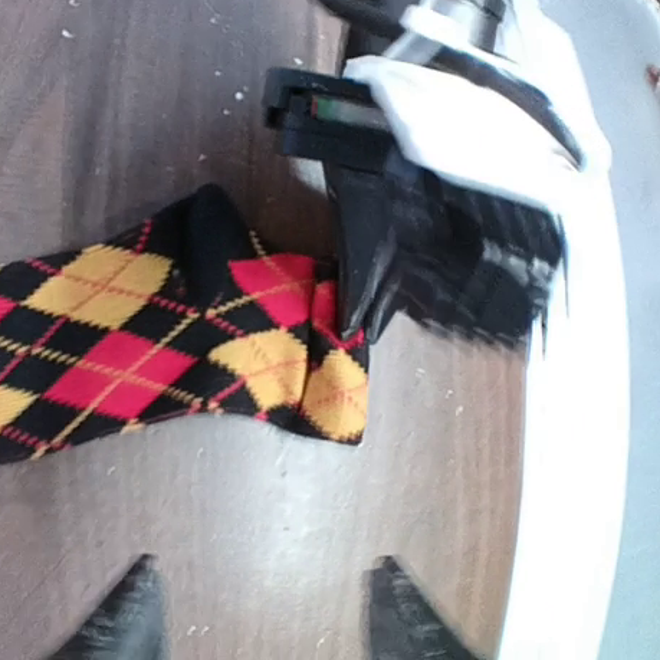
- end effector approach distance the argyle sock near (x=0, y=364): 3 inches
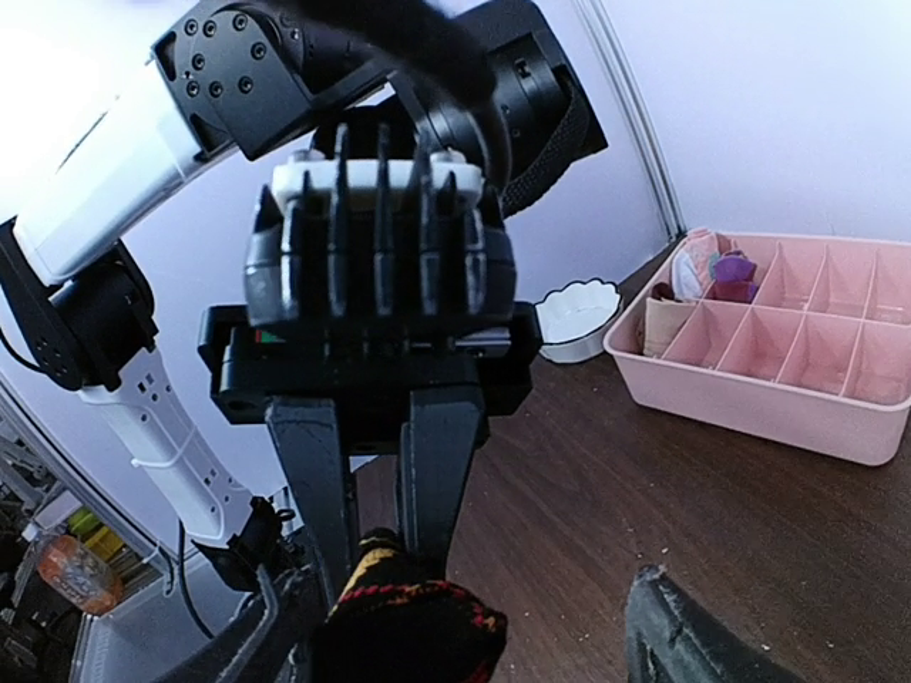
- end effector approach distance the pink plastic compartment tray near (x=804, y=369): 11 inches
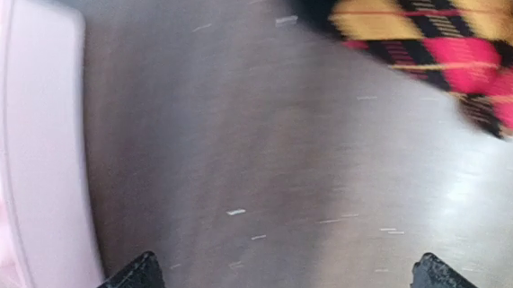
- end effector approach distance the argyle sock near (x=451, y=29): 4 inches
